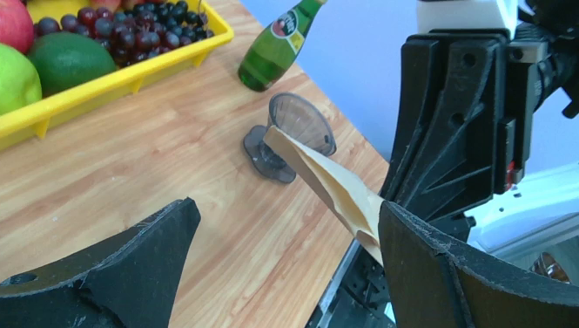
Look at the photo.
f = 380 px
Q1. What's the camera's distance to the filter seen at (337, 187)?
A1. Maybe 20.6 centimetres.

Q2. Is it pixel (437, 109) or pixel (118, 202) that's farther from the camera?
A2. Looks like pixel (118, 202).

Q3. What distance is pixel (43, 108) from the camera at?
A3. Maybe 30.7 centimetres.

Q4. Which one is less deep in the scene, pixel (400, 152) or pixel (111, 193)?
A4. Pixel (400, 152) is nearer the lens.

